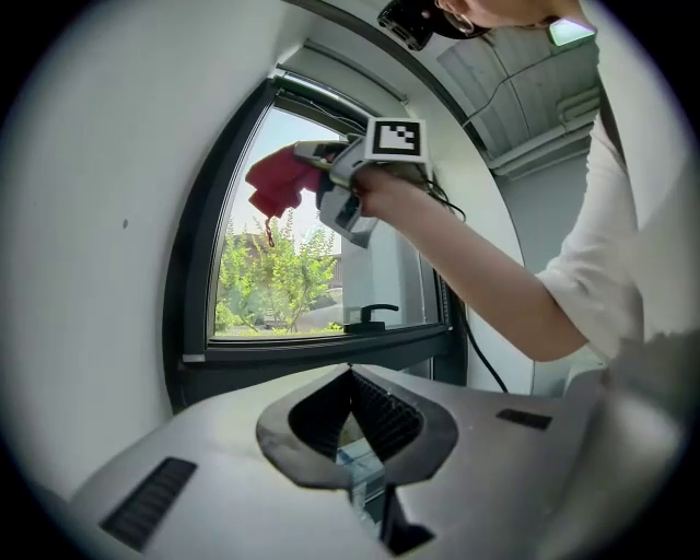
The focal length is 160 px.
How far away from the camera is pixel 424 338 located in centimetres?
43.7

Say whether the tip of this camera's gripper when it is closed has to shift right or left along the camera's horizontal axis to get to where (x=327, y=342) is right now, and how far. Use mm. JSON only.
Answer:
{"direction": "left", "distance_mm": 43}

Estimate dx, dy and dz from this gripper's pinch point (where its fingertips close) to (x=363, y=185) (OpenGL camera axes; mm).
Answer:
(13, 172, -75)

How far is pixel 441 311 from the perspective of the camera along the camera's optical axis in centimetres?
54.0

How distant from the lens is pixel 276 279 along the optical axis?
1.157 ft

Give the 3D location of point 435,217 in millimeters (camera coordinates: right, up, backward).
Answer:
(98, 71, -161)

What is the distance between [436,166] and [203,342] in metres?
0.99

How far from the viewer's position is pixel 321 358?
26.7 centimetres

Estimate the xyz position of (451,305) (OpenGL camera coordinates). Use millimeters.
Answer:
(381, -88, -540)

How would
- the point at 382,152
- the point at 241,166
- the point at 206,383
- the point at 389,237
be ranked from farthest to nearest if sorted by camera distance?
the point at 389,237 > the point at 241,166 > the point at 206,383 > the point at 382,152

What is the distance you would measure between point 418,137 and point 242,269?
0.36m

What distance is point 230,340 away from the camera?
0.729 feet

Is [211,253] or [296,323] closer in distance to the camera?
[211,253]

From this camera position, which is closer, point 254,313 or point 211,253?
point 211,253

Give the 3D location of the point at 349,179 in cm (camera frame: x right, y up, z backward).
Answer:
(0.3, 11.0, -16.1)

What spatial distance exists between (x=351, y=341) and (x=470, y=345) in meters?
0.49

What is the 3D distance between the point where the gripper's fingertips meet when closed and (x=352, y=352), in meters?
0.21

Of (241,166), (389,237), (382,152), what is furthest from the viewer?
(389,237)

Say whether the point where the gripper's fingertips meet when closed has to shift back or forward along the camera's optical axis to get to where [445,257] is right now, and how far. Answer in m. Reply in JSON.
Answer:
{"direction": "forward", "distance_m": 0.059}

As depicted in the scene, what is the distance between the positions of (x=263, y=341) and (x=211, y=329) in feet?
0.31

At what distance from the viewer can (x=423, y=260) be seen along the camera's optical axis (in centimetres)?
61.1

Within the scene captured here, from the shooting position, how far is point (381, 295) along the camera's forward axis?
1.814 ft

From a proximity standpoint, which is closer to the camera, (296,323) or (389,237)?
(296,323)

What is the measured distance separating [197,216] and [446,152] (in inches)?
36.71

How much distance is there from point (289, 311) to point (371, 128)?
0.36m

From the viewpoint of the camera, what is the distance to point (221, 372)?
0.18 metres

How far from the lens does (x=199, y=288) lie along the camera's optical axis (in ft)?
0.60
